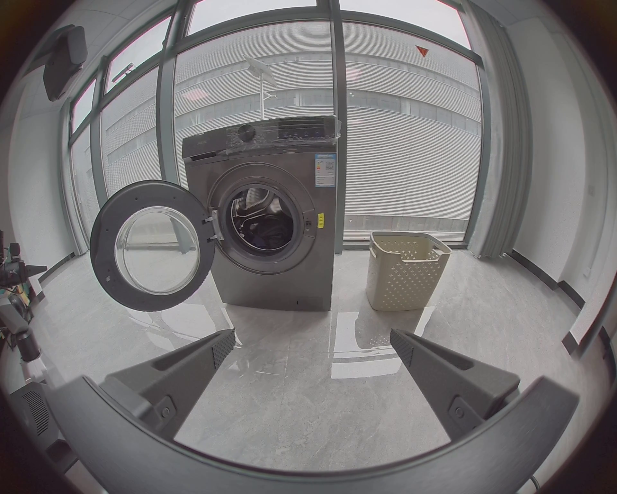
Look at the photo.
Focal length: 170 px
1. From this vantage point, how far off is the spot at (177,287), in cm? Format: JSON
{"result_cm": 52}
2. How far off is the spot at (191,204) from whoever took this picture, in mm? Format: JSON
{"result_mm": 513}
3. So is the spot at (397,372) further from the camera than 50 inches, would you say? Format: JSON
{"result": false}
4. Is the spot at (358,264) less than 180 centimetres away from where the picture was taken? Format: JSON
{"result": true}
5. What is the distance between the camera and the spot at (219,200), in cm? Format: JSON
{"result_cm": 59}
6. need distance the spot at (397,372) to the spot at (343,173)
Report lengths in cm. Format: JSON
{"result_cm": 116}
